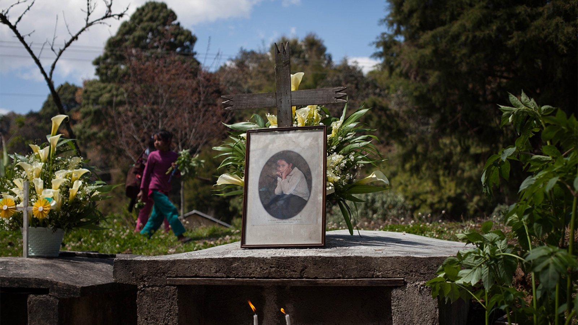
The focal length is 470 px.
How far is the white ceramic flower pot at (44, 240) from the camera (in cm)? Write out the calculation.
Endpoints: (28, 237), (63, 237)
Physical size: about 27.8 cm
Size in the image = 63 - 28 = 35 px
Depth = focal length * physical size / size in the image = 470 * 27.8 / 35 = 373.3 cm
